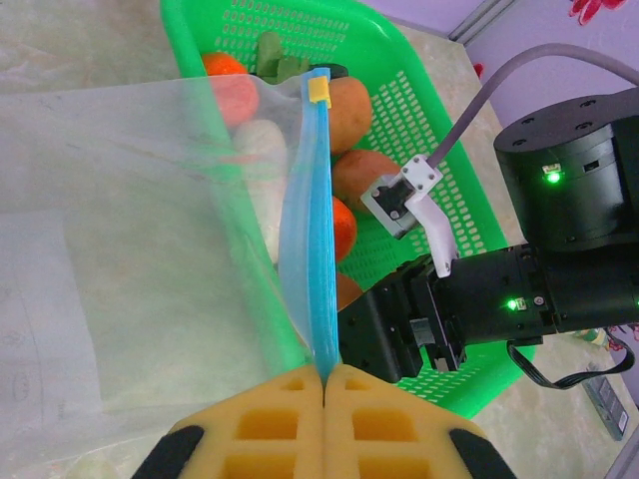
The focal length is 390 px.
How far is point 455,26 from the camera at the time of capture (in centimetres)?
74.6

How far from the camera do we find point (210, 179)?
0.325 meters

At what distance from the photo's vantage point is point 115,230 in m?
0.278

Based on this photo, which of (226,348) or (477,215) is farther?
(477,215)

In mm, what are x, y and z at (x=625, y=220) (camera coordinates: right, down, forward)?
(135, -8, 171)

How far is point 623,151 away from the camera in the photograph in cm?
16.4

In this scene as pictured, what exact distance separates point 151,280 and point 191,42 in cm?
16.5

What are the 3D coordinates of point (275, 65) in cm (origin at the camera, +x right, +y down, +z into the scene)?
(-4.2, -16.4, 36.9)

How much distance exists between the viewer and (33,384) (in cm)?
22.3

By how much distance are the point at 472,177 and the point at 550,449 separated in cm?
33.6

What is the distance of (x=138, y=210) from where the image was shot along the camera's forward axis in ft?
0.959

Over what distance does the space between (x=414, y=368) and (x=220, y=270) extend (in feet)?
0.538

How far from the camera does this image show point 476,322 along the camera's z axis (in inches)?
8.80

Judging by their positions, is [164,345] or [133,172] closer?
[164,345]

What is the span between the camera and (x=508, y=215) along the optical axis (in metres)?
0.604

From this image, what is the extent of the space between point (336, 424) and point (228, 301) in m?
0.252

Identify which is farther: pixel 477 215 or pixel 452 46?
pixel 452 46

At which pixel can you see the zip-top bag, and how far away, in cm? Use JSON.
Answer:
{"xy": [130, 249], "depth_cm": 27.9}
